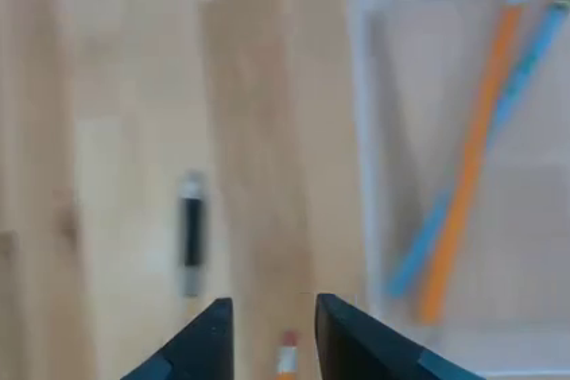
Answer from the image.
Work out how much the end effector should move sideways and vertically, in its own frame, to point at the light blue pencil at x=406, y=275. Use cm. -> Right by 7.9 centimetres; down by 3.9 centimetres
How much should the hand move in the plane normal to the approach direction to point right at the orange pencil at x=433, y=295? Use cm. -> Right by 9.2 centimetres; down by 4.8 centimetres
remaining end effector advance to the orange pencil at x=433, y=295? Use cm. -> 10.3 centimetres
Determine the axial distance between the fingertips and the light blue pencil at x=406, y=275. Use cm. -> 10.9 centimetres
